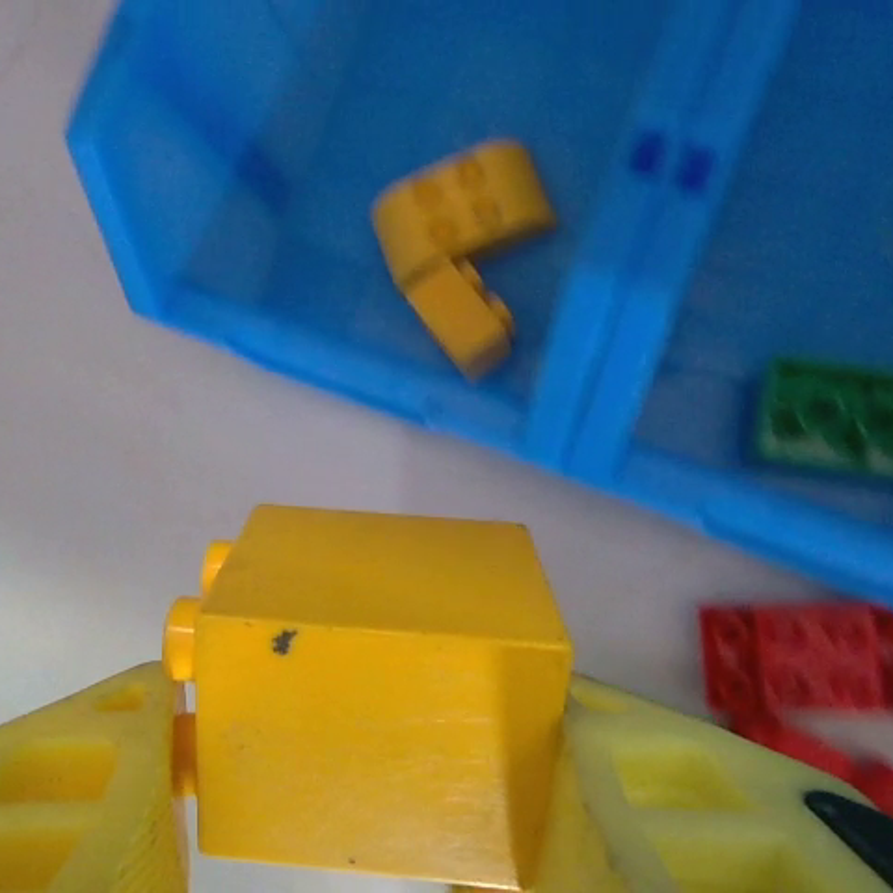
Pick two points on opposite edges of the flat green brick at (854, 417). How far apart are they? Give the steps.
True size ≈ 3.3 cm
Endpoints: (846, 476), (861, 368)
Size in the image = √((861 − 846)² + (476 − 368)²) = 109 px
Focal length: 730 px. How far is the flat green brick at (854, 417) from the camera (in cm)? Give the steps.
Distance = focal length × true size / size in the image = 730 × 3.3 / 109 = 22.1 cm
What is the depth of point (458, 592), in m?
0.08
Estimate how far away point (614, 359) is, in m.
0.17
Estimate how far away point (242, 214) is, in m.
0.27
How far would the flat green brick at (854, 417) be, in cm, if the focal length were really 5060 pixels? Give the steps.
Distance = focal length × true size / size in the image = 5060 × 3.3 / 109 = 153.2 cm
